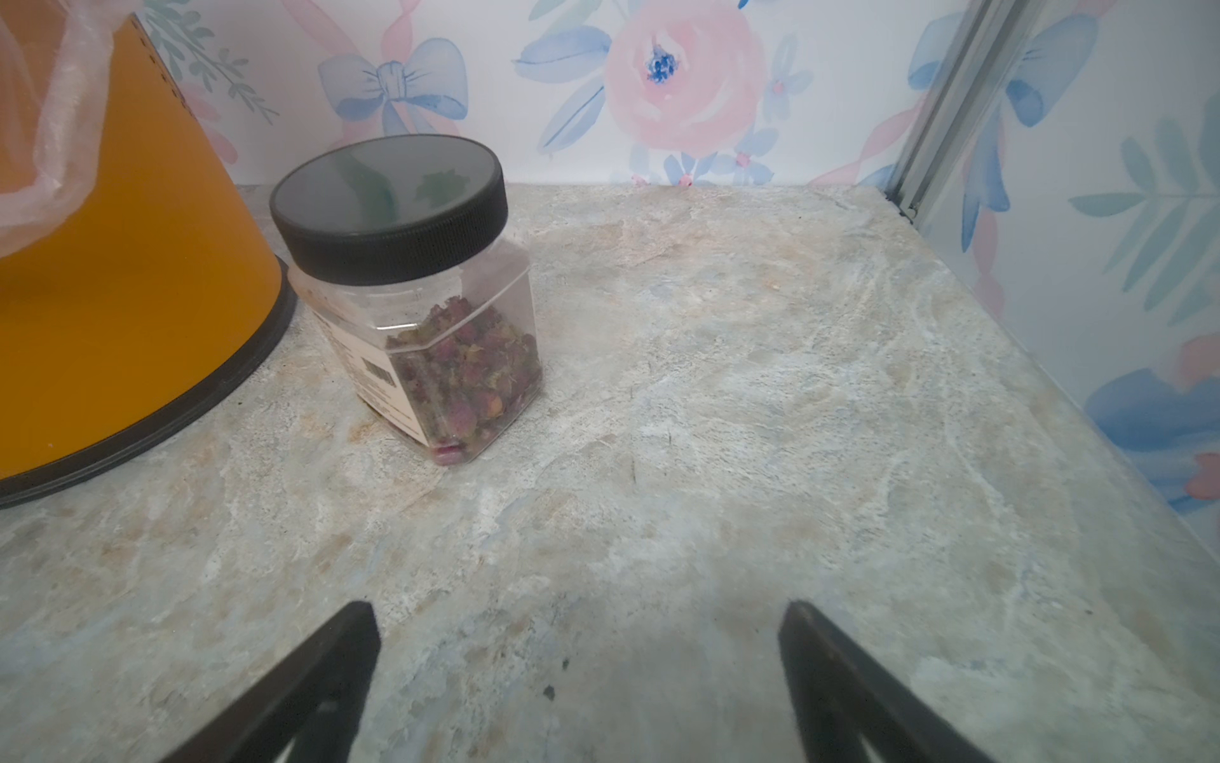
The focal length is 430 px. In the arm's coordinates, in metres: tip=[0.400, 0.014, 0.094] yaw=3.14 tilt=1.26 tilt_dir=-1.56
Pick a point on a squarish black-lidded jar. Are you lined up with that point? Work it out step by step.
Squarish black-lidded jar: pixel (422, 297)
Where the gripper would land if lowered vertically: (590, 711)
Gap right in the image ≈ -0.060 m
Gap up in the image ≈ 0.097 m
Image right, in the arm's axes = (cos(yaw), sin(yaw)) = (cos(3.14), sin(3.14)) = (-1.000, 0.002)
Image up, in the arm's axes = (-sin(yaw), cos(yaw)) = (-0.002, -1.000)
Move = gap right × image right + gap up × image up = -0.060 × (-1.000, 0.002) + 0.097 × (-0.002, -1.000) = (0.060, -0.097) m
Goal = tip + move = (0.400, 0.014) + (0.060, -0.097) = (0.460, -0.083) m
Distance to move = √(0.060² + (-0.097)²) = 0.114 m
Lined up (within 0.02 m)? 0.114 ≥ 0.02, so no
